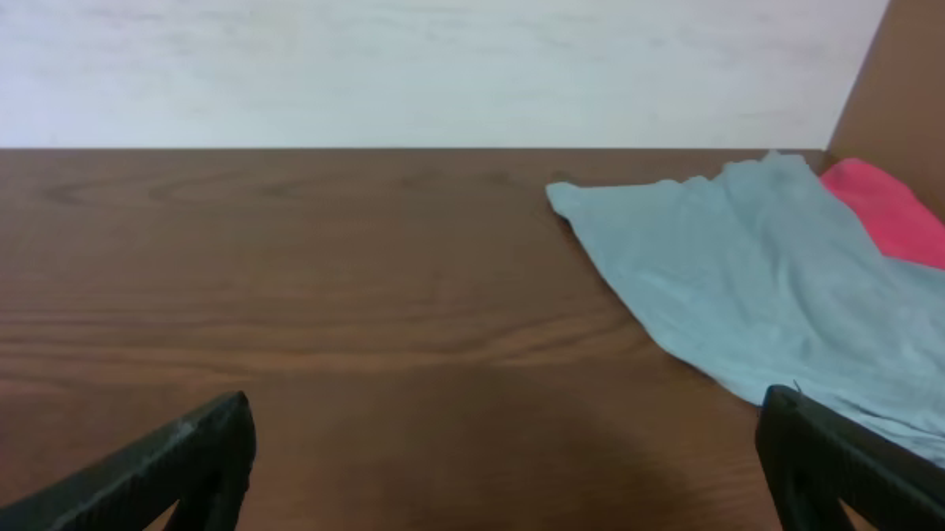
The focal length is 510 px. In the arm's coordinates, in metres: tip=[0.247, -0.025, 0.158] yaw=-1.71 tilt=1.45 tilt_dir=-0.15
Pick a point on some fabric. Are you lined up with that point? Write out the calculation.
Fabric: at (749, 272)
Spot straight below the gripper: below the image
Error right in the image ≈ 0.201 m
Error up in the image ≈ 0.268 m
Image right, in the arm's axes = (cos(yaw), sin(yaw)) = (cos(-1.71), sin(-1.71)) = (-0.139, -0.990)
Image up, in the arm's axes = (-sin(yaw), cos(yaw)) = (0.990, -0.139)
Move = error right × image right + error up × image up = 0.201 × (-0.139, -0.990) + 0.268 × (0.990, -0.139) = (0.237, -0.236) m
New position = tip + move = (0.247, -0.025) + (0.237, -0.236) = (0.484, -0.261) m
Length of the move = √(0.237² + (-0.236)²) = 0.334 m
Lined up (within 0.02 m)? 0.334 ≥ 0.02, so no
